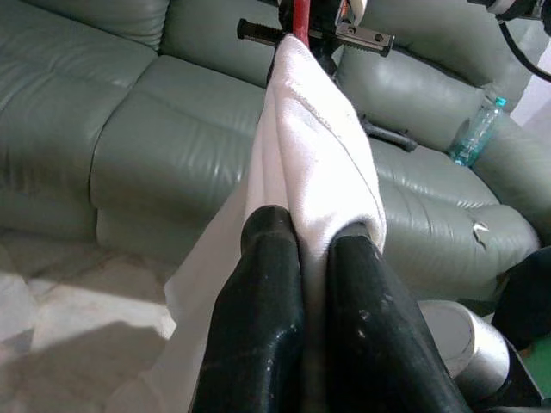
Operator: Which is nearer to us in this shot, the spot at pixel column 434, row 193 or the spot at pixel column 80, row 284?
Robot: the spot at pixel column 80, row 284
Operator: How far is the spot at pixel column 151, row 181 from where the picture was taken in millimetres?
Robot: 687 millimetres
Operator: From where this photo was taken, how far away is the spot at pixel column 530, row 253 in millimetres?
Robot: 934 millimetres
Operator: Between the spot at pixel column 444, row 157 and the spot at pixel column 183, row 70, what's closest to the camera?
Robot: the spot at pixel column 183, row 70
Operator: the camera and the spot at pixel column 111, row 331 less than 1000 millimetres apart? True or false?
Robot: true
